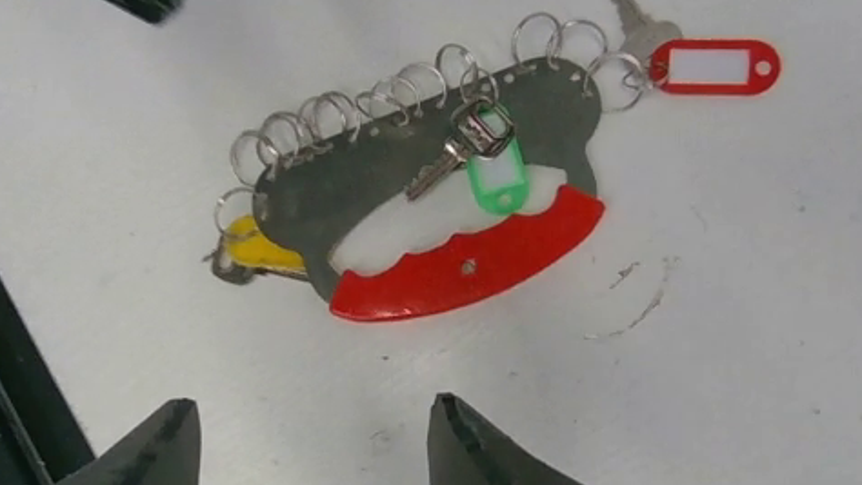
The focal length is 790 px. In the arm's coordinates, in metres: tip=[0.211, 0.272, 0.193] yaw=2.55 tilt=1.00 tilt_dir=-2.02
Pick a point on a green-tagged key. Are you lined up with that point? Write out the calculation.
Green-tagged key: pixel (497, 173)
Going straight down, the gripper lands at: (414, 405)
Error right in the image ≈ 0.036 m
Error up in the image ≈ 0.095 m
Image right, in the arm's axes = (cos(yaw), sin(yaw)) = (cos(2.55), sin(2.55)) = (-0.830, 0.558)
Image up, in the arm's axes = (-sin(yaw), cos(yaw)) = (-0.558, -0.830)
Move = error right × image right + error up × image up = 0.036 × (-0.830, 0.558) + 0.095 × (-0.558, -0.830) = (-0.083, -0.059) m
New position = tip + move = (0.211, 0.272) + (-0.083, -0.059) = (0.128, 0.213) m
Distance to move = √((-0.083)² + (-0.059)²) = 0.102 m
Lined up (within 0.02 m)? 0.102 ≥ 0.02, so no
